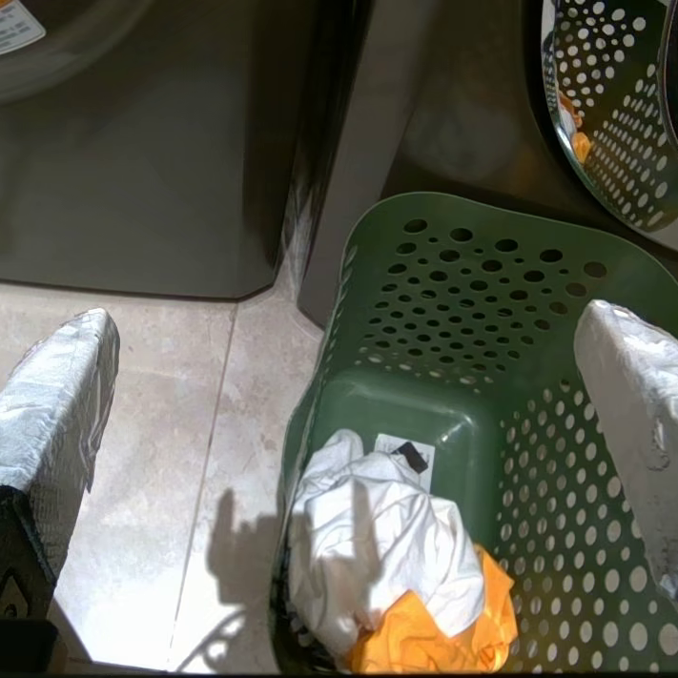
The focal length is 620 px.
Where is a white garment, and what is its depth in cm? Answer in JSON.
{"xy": [378, 540], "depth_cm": 52.1}
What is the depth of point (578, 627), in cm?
48.7
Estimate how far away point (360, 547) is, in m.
0.52
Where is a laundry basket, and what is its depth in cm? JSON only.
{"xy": [471, 277], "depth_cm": 54.1}
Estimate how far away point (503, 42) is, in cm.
35.8
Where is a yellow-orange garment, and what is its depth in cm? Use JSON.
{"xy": [407, 647], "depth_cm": 48.3}
